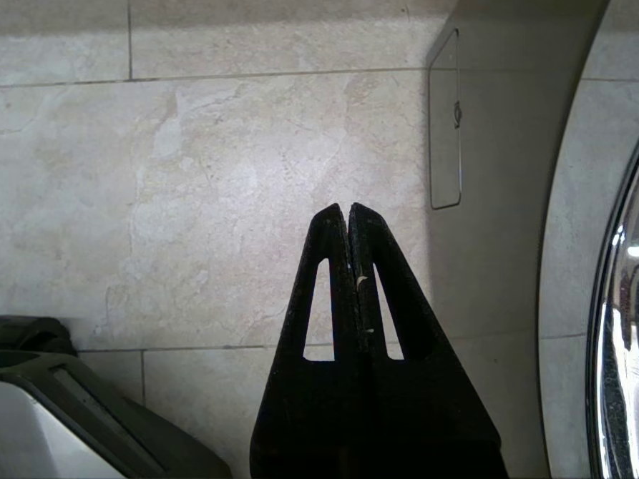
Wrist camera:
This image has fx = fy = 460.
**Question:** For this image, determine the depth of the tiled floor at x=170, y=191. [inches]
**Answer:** 22.3 inches.

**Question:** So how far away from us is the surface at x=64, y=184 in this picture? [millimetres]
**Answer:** 565 millimetres.

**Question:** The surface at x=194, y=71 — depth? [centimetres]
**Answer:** 56.3 centimetres.

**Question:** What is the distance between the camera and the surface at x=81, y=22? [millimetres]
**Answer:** 561 millimetres.

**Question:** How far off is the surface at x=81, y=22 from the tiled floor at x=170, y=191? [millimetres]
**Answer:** 236 millimetres.

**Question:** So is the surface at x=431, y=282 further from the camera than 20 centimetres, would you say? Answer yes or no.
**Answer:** Yes.

